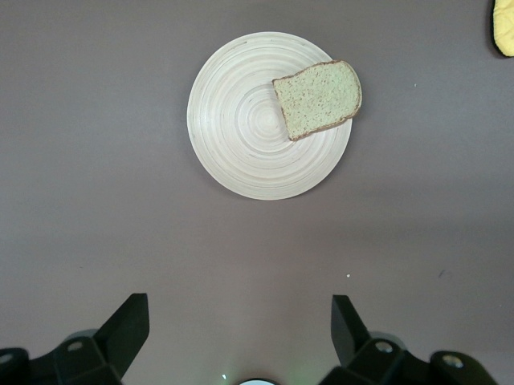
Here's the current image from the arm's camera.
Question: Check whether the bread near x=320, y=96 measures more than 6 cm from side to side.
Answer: Yes

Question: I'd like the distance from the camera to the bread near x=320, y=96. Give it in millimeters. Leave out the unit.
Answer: 551

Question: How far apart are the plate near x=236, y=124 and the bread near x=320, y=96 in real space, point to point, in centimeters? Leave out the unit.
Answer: 16.6

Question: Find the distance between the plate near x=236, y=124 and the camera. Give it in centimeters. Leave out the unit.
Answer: 60.6

